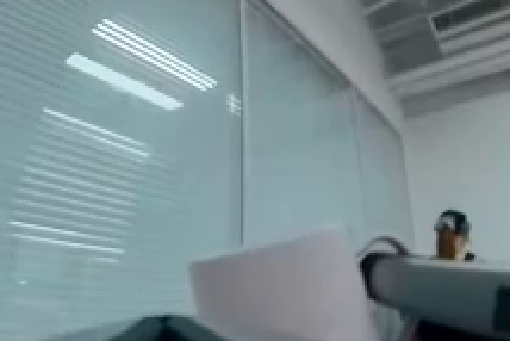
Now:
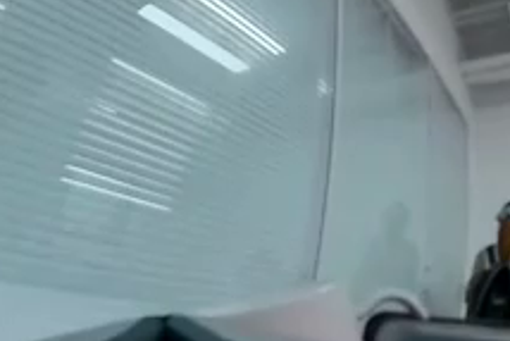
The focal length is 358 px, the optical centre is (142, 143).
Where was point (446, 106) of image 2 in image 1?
[374, 121]
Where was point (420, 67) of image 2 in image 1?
[341, 90]
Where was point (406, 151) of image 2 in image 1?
[332, 179]
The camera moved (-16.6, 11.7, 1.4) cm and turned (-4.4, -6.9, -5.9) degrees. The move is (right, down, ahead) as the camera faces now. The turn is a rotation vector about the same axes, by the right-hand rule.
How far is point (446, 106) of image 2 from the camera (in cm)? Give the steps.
Match in image 1: (374, 121)
Lens distortion: too large to triangulate
Depth by eye ≈ 195.3 cm
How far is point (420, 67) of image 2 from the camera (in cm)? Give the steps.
Match in image 1: (341, 90)
Lens distortion: too large to triangulate
Depth by eye ≈ 169.4 cm
